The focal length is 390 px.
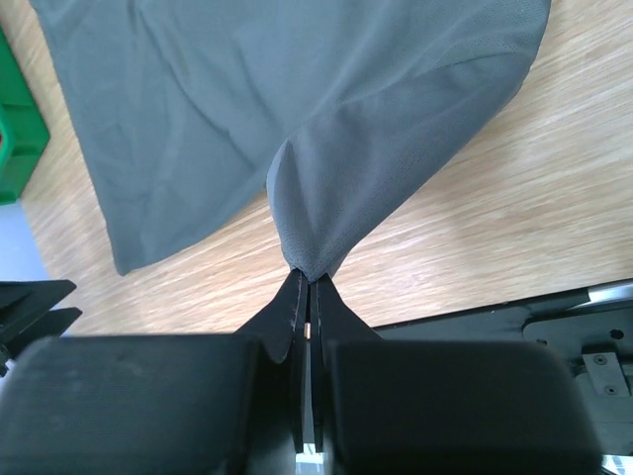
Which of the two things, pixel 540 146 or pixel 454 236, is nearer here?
pixel 540 146

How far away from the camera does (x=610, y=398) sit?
23.3 centimetres

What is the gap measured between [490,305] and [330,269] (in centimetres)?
17.2

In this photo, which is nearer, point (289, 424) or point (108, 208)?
point (289, 424)

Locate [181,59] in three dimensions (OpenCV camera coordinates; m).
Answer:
(-0.137, -0.178, 0.386)

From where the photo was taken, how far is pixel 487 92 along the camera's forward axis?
0.737 feet

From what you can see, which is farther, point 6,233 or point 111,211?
point 6,233

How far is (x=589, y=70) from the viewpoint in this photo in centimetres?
21.3

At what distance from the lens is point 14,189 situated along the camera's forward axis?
65.3 centimetres

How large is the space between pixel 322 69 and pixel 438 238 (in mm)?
157

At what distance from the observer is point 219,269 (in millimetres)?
422

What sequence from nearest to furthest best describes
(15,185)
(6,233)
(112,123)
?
(112,123), (15,185), (6,233)

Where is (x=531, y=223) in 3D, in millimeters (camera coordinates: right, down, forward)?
(135, -9, 244)

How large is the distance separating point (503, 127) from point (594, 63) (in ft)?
0.18

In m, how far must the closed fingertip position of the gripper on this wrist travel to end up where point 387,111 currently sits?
0.14

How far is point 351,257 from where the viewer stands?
1.066 feet

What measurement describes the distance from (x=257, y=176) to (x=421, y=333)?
200mm

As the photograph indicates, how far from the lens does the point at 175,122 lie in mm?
409

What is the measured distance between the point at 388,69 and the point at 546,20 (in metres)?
0.09

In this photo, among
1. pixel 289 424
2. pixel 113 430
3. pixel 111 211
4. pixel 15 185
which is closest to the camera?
pixel 113 430

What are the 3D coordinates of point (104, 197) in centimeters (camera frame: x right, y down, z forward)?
(-29.0, -5.4, 52.2)

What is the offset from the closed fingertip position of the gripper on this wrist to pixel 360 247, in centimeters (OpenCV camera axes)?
(3.8, -0.9, 16.9)

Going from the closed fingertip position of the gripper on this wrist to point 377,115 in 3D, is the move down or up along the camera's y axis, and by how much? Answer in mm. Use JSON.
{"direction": "up", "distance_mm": 94}

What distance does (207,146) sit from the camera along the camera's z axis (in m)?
0.39

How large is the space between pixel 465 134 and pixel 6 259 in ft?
2.73

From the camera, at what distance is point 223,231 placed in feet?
1.33

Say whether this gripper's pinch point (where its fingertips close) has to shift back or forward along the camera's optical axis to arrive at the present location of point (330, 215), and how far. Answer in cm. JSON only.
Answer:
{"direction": "forward", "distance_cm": 2.2}
